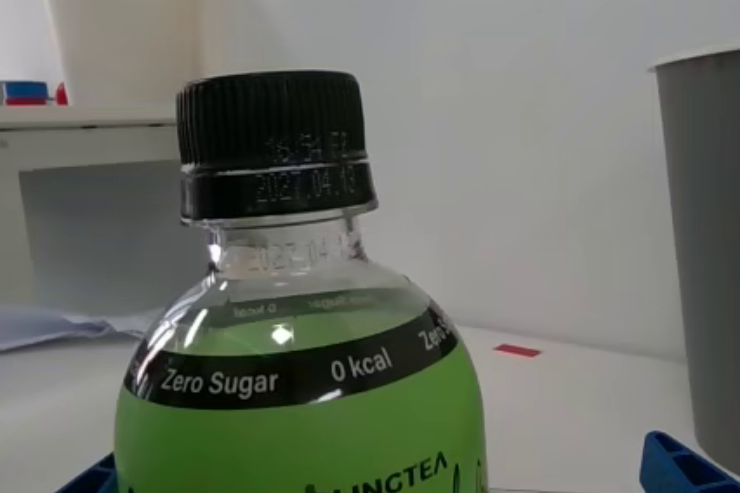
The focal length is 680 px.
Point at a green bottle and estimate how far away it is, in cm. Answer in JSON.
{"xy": [303, 478], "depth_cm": 9.1}
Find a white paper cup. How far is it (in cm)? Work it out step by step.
Position in the image: (117, 11)
Edges: (51, 22), (194, 0)
Size in the image = √((194 - 51)² + (22 - 0)²) = 145 px
Physical size ≈ 18.2 cm
Depth = focal length × physical size / size in the image = 680 × 18.2 / 145 = 85.4 cm
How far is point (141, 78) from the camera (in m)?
0.887
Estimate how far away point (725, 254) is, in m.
0.350
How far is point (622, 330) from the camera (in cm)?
59.4
